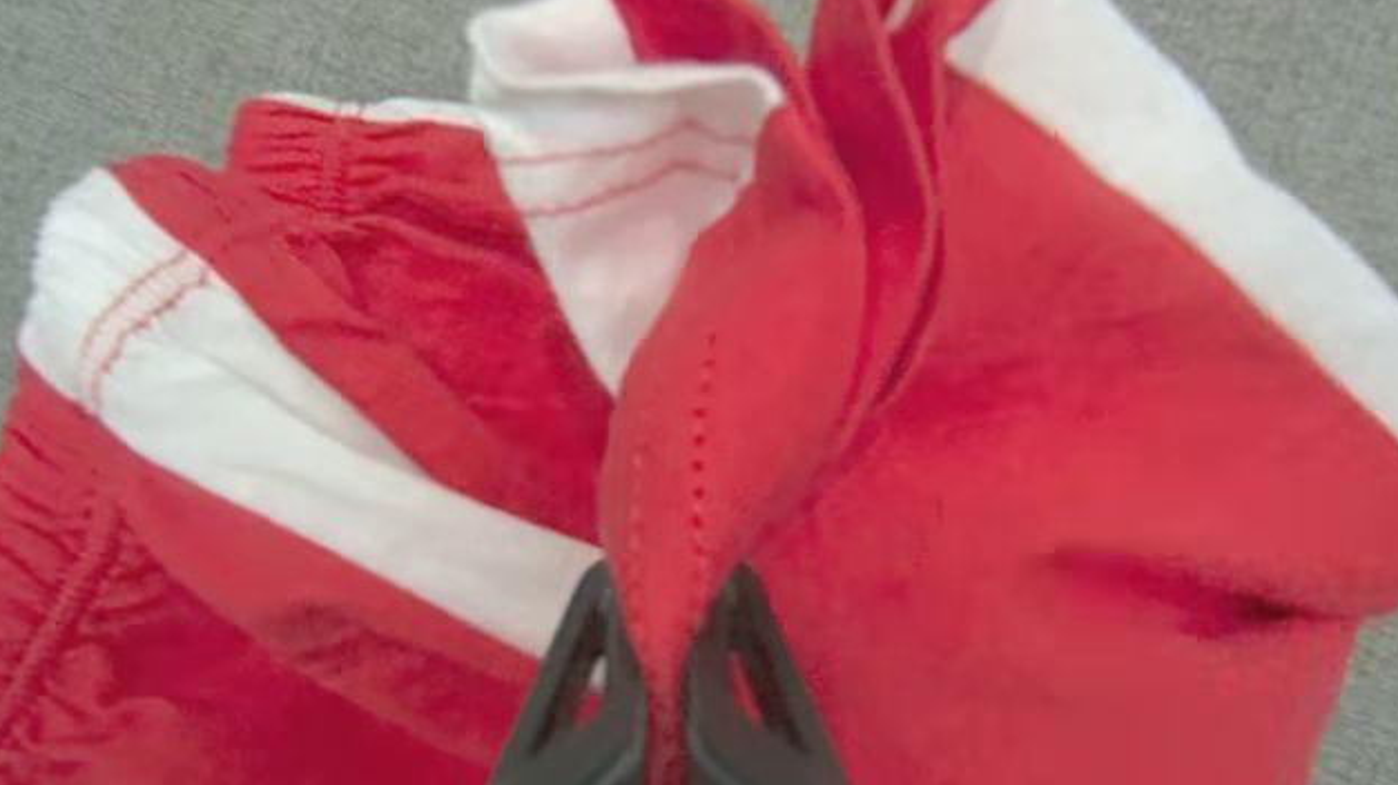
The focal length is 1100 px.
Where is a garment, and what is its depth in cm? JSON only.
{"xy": [186, 685], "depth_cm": 15.2}
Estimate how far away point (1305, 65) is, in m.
0.185
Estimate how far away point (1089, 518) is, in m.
0.144
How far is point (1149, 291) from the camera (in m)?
0.135
